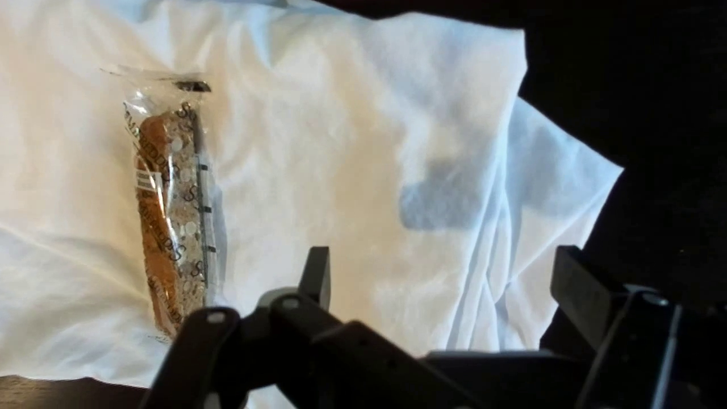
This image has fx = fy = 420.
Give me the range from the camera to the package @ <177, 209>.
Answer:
220 mm
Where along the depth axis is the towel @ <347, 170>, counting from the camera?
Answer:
220 mm
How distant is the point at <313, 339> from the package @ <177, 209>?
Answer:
156 mm
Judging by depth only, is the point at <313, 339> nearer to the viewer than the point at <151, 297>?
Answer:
yes
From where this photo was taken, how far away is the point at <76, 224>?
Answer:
257 mm
